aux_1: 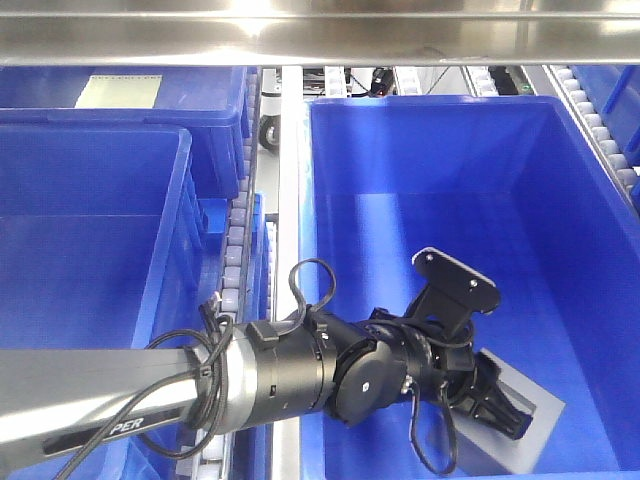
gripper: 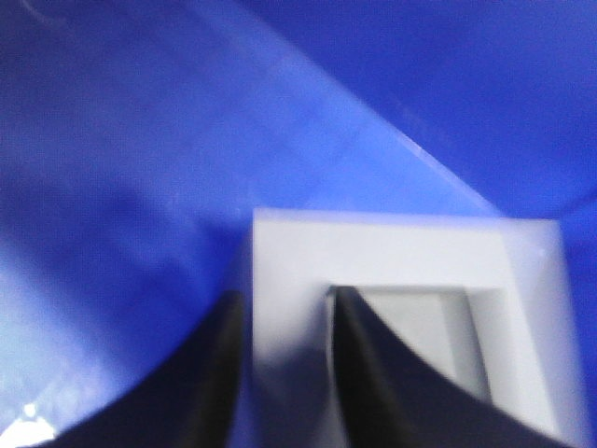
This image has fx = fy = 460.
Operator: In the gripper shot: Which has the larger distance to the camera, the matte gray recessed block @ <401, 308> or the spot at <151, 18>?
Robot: the spot at <151, 18>
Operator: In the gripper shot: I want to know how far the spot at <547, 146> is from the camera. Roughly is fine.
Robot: 0.23m
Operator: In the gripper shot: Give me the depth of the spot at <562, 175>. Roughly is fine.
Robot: 0.24m
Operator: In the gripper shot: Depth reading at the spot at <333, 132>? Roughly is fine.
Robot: 0.27m
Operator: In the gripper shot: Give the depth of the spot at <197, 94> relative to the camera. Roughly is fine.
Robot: 0.26m
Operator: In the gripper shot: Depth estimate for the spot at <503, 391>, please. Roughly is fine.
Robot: 0.15m
